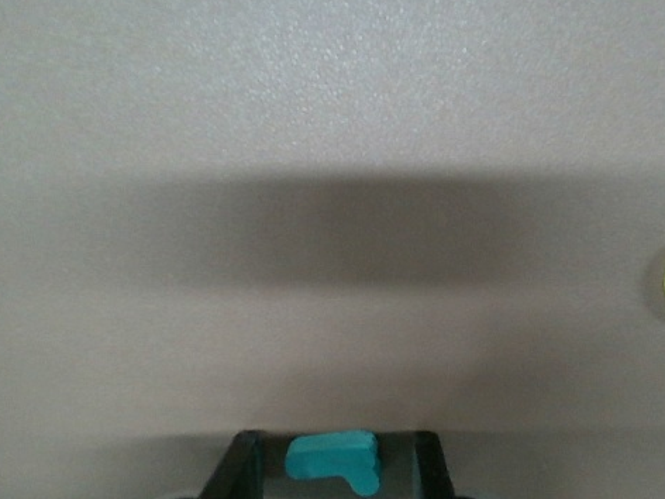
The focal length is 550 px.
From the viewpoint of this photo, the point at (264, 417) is 15.4 cm away.
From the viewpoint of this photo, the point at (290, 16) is 13.3 cm away.
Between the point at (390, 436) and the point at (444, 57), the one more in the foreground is the point at (444, 57).
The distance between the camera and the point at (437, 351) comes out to 14.6 cm.
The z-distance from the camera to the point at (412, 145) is 13.6 cm.
